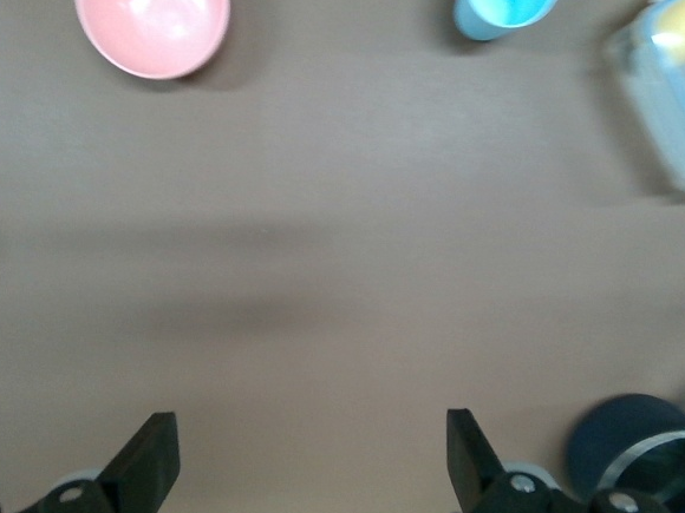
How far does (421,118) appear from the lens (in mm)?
467

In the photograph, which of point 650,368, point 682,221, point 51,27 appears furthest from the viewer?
point 650,368

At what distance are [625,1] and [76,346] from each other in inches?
26.99

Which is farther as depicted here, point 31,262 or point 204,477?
point 204,477

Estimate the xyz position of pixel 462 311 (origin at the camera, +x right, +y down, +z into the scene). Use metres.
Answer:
(0.133, 0.062, 0.509)

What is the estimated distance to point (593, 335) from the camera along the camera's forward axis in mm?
515

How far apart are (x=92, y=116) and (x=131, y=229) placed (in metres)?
0.122

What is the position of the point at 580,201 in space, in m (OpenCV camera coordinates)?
(0.254, -0.059, 0.484)

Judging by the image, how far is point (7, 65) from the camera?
455mm

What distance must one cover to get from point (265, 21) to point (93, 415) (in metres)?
0.478

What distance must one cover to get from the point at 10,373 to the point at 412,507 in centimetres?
50.0

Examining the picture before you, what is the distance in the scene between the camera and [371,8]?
44.6 centimetres

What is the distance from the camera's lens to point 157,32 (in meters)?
0.439

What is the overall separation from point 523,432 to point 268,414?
301mm

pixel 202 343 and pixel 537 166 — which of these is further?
pixel 202 343

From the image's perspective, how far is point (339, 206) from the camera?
19.08 inches

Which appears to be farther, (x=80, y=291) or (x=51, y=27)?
(x=80, y=291)

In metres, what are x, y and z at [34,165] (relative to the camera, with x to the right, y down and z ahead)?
(-0.323, -0.096, 0.475)

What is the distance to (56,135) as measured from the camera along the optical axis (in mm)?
469

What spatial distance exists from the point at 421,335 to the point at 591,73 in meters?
0.326

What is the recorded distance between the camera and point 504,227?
0.489 m

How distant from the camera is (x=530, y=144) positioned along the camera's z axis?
1.548 feet

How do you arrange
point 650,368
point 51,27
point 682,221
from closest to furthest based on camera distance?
point 51,27, point 682,221, point 650,368
